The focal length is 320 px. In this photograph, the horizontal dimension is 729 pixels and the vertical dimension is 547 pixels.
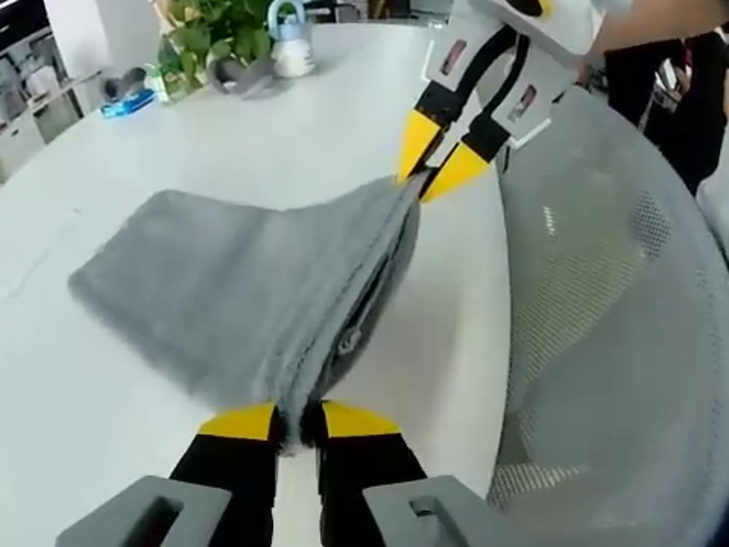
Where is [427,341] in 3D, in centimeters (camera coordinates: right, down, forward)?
(5.0, 5.2, 24.4)

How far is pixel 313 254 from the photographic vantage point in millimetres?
286

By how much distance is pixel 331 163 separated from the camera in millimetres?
394

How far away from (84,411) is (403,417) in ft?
0.86

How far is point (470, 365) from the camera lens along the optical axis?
231 millimetres

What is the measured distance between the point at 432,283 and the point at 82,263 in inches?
15.61

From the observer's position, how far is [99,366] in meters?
0.20

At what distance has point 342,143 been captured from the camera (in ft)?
1.40

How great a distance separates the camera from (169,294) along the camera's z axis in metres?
0.26

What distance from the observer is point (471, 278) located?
0.929 feet

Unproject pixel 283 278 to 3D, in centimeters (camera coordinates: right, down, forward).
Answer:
(-7.0, 0.5, 27.0)

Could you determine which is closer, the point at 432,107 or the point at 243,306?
the point at 432,107

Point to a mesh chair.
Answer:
(626,344)

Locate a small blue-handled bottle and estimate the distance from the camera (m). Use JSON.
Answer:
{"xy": [289, 32], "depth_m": 0.558}

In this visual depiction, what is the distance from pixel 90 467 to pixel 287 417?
21.2cm

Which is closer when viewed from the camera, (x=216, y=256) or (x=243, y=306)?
(x=243, y=306)

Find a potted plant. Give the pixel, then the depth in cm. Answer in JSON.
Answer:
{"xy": [216, 17], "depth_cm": 46.7}

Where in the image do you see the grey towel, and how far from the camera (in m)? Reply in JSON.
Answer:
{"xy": [246, 298], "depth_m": 0.256}

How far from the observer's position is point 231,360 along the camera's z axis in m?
0.22

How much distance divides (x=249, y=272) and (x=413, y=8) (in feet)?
24.98
